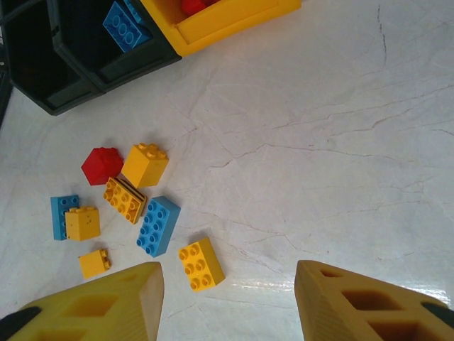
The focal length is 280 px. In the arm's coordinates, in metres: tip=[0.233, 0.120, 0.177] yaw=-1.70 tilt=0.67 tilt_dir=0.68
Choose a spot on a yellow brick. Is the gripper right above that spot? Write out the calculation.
Yellow brick: at (145, 163)
Going straight down, the gripper lands at: (325, 209)
Offset right in the image ≈ -0.179 m
Offset up in the image ≈ 0.043 m
Image right, in the arm's axes = (cos(yaw), sin(yaw)) = (cos(-1.70), sin(-1.70)) = (-0.129, -0.992)
Image up, in the arm's axes = (-sin(yaw), cos(yaw)) = (0.992, -0.129)
Move = offset right · image right + offset up · image up = -0.179 · (-0.129, -0.992) + 0.043 · (0.992, -0.129) = (0.066, 0.172) m
Goal = tip + move = (0.233, 0.120) + (0.066, 0.172) = (0.299, 0.292) m
Distance to move = √(0.066² + 0.172²) = 0.184 m
Lined up (within 0.02 m)? 0.184 ≥ 0.02, so no
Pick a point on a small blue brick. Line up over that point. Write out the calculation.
Small blue brick: at (159, 220)
Going straight down, the gripper lands at: (325, 209)
Offset right in the image ≈ -0.175 m
Offset up in the image ≈ -0.022 m
Image right, in the arm's axes = (cos(yaw), sin(yaw)) = (cos(-1.70), sin(-1.70)) = (-0.129, -0.992)
Image up, in the arm's axes = (-sin(yaw), cos(yaw)) = (0.992, -0.129)
Move = offset right · image right + offset up · image up = -0.175 · (-0.129, -0.992) + (-0.022) · (0.992, -0.129) = (0.001, 0.176) m
Goal = tip + move = (0.233, 0.120) + (0.001, 0.176) = (0.234, 0.296) m
Distance to move = √(0.001² + 0.176²) = 0.176 m
Lined up to begin with (within 0.02 m)? 0.176 ≥ 0.02, so no
